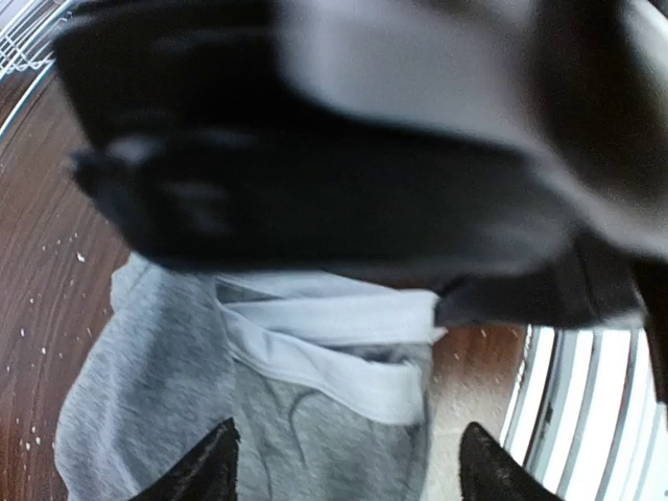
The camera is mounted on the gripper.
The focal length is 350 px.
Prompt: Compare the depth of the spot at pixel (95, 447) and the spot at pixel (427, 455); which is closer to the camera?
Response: Closer: the spot at pixel (95, 447)

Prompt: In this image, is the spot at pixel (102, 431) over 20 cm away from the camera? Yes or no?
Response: no

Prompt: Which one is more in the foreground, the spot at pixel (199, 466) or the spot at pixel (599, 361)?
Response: The spot at pixel (199, 466) is nearer.

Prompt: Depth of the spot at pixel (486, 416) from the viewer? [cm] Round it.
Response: Its depth is about 14 cm.

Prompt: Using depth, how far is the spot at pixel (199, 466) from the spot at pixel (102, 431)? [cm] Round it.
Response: Looks like 7 cm.

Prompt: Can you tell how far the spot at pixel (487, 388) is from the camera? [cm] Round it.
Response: 15 cm.

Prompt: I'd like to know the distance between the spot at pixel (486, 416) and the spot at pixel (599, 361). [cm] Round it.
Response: Best guess: 7 cm.

